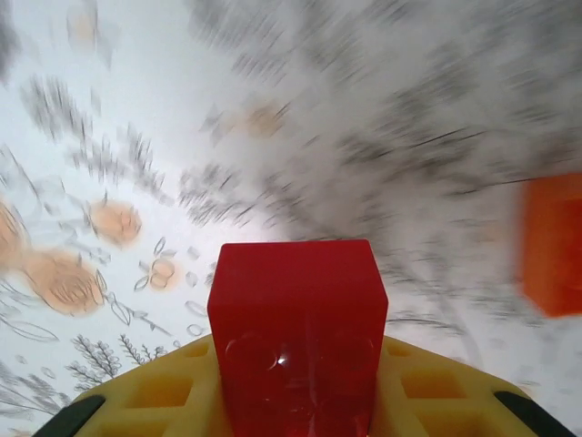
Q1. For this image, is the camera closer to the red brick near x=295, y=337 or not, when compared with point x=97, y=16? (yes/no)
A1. yes

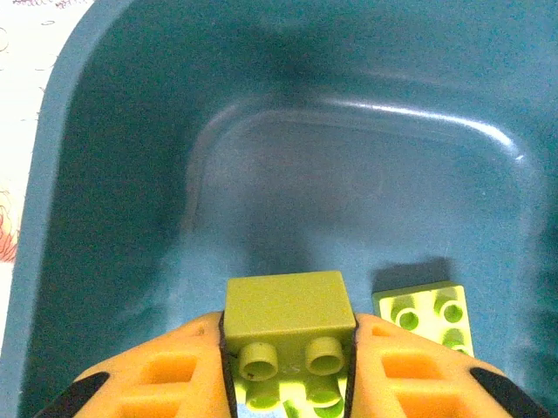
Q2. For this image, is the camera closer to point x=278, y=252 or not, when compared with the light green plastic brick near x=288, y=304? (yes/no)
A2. no

